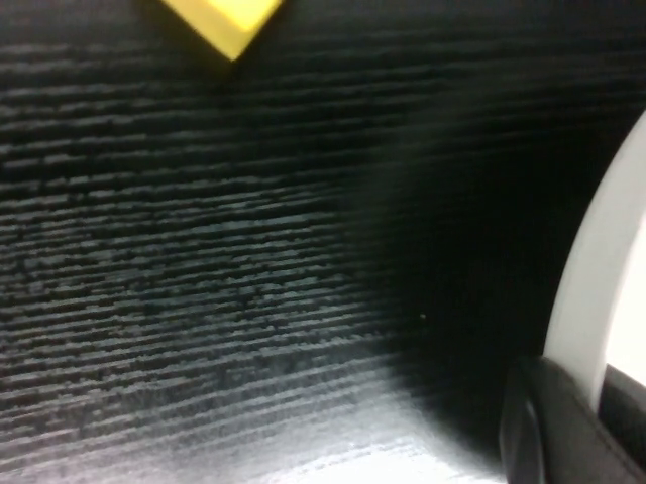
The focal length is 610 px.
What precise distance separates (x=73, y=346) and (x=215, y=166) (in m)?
0.07

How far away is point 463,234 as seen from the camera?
0.20 meters

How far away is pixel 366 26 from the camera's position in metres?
0.19

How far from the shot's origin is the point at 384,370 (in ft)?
0.64

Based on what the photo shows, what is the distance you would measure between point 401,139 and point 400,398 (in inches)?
3.27

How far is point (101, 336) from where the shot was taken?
17.7cm

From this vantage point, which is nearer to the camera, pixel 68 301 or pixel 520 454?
pixel 520 454

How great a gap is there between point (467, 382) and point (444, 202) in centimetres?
6.1

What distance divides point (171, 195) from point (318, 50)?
6.2 cm

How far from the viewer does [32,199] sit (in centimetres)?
17.0

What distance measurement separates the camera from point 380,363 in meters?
0.20

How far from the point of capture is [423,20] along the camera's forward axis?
0.19m

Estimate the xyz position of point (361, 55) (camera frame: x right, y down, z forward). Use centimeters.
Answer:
(1.3, -5.9, 18.6)

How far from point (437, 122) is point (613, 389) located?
116 mm

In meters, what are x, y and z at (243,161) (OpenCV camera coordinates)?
(-0.023, -0.026, 0.181)

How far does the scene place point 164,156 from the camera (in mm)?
177

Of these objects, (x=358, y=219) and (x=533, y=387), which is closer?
(x=533, y=387)

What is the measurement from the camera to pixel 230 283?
18.3 centimetres

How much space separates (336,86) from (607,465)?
0.449 ft

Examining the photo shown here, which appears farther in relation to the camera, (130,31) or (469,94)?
(469,94)

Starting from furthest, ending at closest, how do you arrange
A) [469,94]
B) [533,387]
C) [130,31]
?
[469,94], [130,31], [533,387]

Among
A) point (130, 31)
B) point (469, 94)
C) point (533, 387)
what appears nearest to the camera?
point (533, 387)

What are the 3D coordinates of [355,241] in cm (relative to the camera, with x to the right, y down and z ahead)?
(1.1, -0.2, 19.1)
